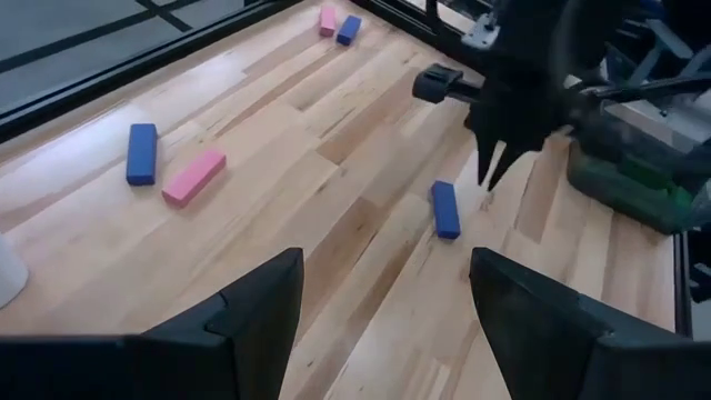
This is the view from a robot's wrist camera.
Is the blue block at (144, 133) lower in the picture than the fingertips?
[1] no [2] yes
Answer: [1] no
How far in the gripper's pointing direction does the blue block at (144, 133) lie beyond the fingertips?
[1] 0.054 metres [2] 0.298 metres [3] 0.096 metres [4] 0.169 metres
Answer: [2] 0.298 metres
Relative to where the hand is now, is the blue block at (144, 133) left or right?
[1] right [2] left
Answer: [2] left
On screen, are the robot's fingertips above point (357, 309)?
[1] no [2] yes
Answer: [2] yes
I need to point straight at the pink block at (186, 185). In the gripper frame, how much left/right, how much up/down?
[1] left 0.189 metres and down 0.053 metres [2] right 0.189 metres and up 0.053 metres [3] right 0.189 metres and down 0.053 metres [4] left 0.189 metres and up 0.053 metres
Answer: [1] left 0.189 metres and down 0.053 metres
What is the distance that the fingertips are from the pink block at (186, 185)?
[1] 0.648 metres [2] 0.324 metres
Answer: [2] 0.324 metres
